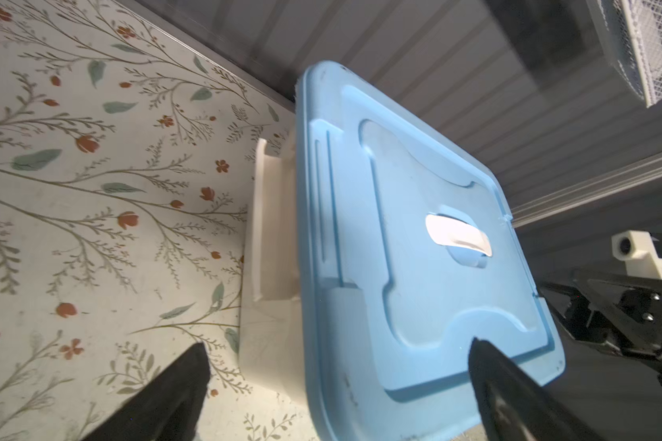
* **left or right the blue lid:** Right
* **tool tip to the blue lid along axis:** 6.0 cm
